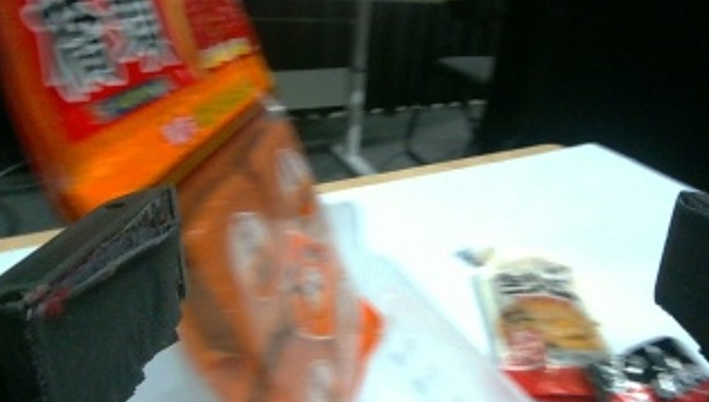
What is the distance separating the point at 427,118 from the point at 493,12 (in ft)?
3.181

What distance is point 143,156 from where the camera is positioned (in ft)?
0.512

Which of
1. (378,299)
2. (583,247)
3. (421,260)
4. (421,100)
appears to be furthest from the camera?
(421,100)

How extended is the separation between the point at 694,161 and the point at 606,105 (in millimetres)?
294

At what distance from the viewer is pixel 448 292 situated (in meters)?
0.398

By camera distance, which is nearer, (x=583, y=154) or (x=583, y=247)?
(x=583, y=247)

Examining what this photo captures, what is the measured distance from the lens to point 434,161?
2.166 m

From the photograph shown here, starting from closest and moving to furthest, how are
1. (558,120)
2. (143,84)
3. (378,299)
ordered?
(143,84) → (378,299) → (558,120)

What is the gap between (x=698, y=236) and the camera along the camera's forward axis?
79 millimetres

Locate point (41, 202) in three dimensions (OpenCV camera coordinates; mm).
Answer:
(-1012, 3, 1625)

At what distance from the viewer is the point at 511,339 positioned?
340 mm

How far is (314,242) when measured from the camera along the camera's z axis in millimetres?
259

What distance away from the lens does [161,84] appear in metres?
0.179

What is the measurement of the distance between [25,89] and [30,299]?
0.088 meters

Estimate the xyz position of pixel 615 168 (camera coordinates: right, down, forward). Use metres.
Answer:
(0.361, -0.045, 0.660)

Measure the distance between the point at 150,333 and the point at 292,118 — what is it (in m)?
2.421

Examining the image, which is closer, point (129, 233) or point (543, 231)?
point (129, 233)

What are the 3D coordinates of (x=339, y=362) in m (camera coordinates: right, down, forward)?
(-0.007, 0.082, 0.251)

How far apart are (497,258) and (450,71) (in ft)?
5.348

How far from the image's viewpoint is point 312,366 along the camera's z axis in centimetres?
22.0

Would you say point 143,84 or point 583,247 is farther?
point 583,247

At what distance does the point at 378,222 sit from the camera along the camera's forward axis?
0.484m

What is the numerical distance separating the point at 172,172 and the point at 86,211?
4.4 cm
